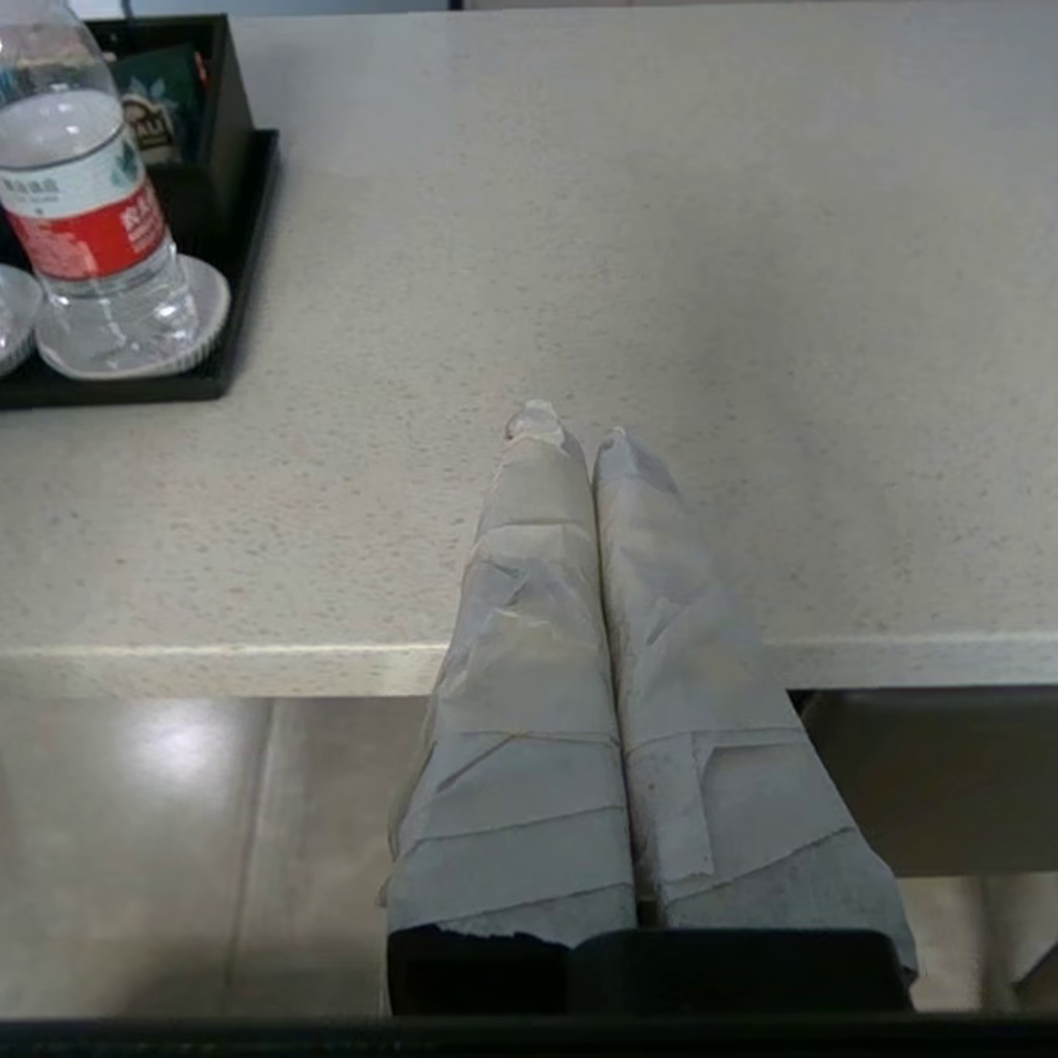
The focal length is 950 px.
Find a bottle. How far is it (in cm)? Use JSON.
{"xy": [28, 83], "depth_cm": 38.1}
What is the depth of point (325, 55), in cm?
71.9
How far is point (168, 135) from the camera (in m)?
0.534
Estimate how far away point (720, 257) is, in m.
0.564
